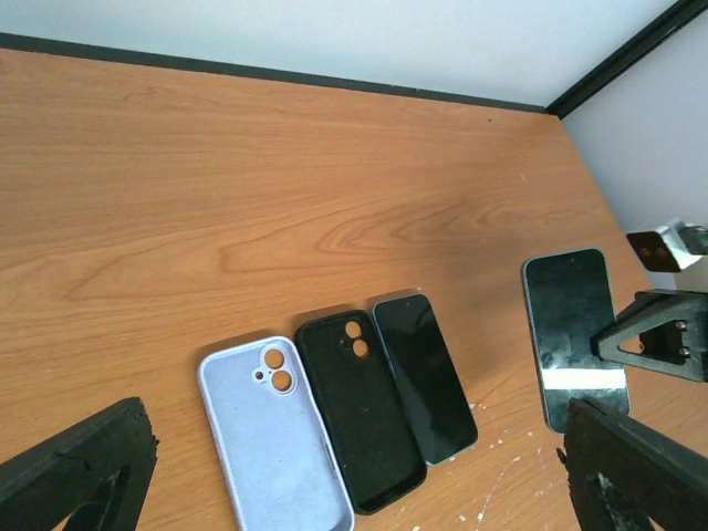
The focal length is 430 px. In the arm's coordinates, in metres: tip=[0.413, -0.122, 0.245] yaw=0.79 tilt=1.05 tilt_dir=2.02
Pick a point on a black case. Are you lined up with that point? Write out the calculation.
Black case: at (382, 465)
Going straight down, the gripper lands at: (174, 482)
Error right in the picture ≈ 0.153 m
Error up in the picture ≈ 0.018 m
Picture right, in the arm's axes = (cos(yaw), sin(yaw)) = (cos(0.79), sin(0.79)) = (0.704, 0.710)
Picture up, in the arm's axes = (-sin(yaw), cos(yaw)) = (-0.710, 0.704)
Move = error right × picture right + error up × picture up = 0.153 × (0.704, 0.710) + 0.018 × (-0.710, 0.704) = (0.095, 0.121) m
New position = tip + move = (0.413, -0.122) + (0.095, 0.121) = (0.508, -0.001) m
Distance to move = √(0.095² + 0.121²) = 0.154 m
Lined up (within 0.02 m)? 0.154 ≥ 0.02, so no
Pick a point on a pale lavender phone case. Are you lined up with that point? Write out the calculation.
Pale lavender phone case: at (283, 478)
Going straight down, the gripper lands at: (174, 482)
Error right in the picture ≈ 0.071 m
Error up in the picture ≈ 0.005 m
Picture right, in the arm's axes = (cos(yaw), sin(yaw)) = (cos(0.79), sin(0.79)) = (0.704, 0.710)
Picture up, in the arm's axes = (-sin(yaw), cos(yaw)) = (-0.710, 0.704)
Move = error right × picture right + error up × picture up = 0.071 × (0.704, 0.710) + 0.005 × (-0.710, 0.704) = (0.046, 0.054) m
New position = tip + move = (0.413, -0.122) + (0.046, 0.054) = (0.459, -0.068) m
Distance to move = √(0.046² + 0.054²) = 0.071 m
Lined up (within 0.02 m)? 0.071 ≥ 0.02, so no
